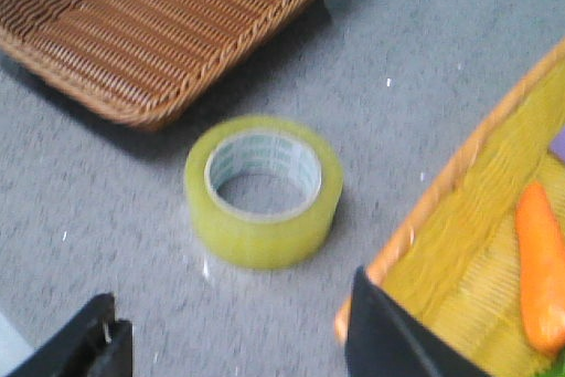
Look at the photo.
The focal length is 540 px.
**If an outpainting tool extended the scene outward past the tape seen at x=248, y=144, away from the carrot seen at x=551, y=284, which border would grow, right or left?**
left

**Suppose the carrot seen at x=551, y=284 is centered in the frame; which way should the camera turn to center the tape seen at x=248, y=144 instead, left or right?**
left

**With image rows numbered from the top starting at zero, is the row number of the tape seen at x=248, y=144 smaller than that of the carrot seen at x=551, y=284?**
yes

